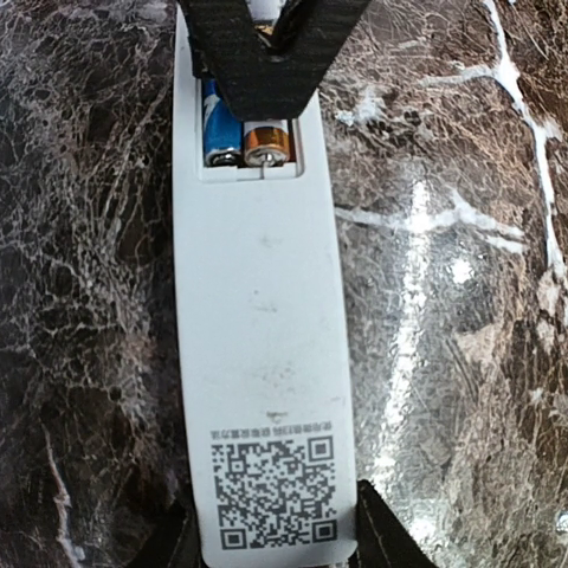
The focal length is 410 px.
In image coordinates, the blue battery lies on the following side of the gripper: left.
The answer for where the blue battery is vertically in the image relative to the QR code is up.
